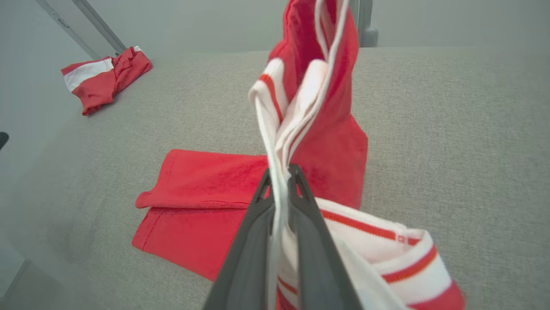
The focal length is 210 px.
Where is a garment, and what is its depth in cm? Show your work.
Position in the image: (98, 79)
Endpoints: (73, 93), (144, 54)
Size in pixels = √((144 - 73)² + (93 - 54)²) = 81 px
Physical size ≈ 18.9 cm
Distance = focal length × physical size / size in pixels = 210 × 18.9 / 81 = 49.0 cm
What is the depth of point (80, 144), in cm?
41.0
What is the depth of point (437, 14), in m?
0.523
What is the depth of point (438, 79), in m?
0.287
